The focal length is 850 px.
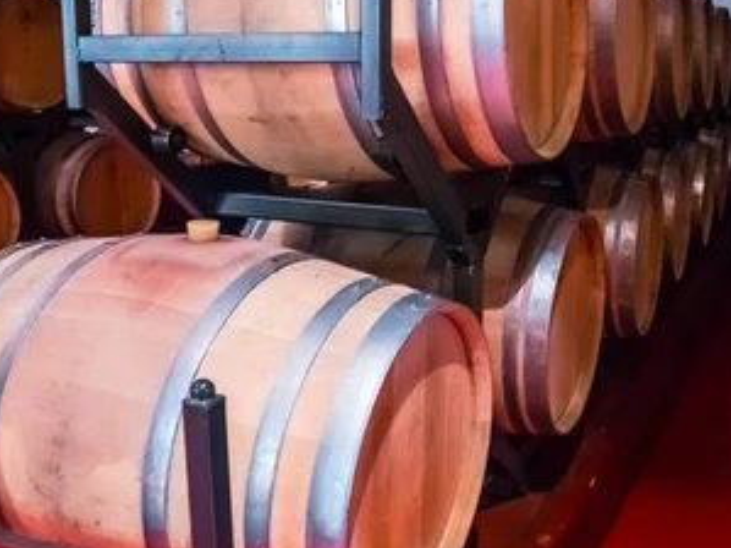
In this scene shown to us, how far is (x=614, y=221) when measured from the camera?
297 centimetres

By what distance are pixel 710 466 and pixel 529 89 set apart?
83.7 inches

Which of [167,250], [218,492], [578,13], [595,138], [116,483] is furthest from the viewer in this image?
[595,138]

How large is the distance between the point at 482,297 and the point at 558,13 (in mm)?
747

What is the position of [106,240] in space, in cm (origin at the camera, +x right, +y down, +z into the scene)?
(-53, -7, 190)

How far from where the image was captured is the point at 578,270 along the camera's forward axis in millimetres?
2482

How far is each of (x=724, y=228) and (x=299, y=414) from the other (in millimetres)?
5268

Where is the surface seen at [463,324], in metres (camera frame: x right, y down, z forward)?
(0.20, 0.10, 1.69)

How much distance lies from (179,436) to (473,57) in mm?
863

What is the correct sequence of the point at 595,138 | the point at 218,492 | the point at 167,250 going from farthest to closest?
the point at 595,138 > the point at 167,250 > the point at 218,492

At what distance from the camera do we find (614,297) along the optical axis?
9.77ft

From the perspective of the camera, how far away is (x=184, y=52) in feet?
5.92

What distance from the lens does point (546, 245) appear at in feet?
7.44

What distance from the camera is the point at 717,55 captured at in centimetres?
456

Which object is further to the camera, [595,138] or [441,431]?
[595,138]

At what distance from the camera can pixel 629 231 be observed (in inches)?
116

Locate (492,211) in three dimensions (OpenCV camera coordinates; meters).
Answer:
(0.32, -0.15, 2.09)

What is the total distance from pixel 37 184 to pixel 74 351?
11.6 feet

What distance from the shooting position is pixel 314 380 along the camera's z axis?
140 centimetres

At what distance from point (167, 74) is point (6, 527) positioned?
96 cm

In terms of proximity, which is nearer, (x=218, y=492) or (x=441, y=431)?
(x=218, y=492)

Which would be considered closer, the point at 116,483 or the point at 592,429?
the point at 116,483

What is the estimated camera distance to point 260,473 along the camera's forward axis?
137 cm
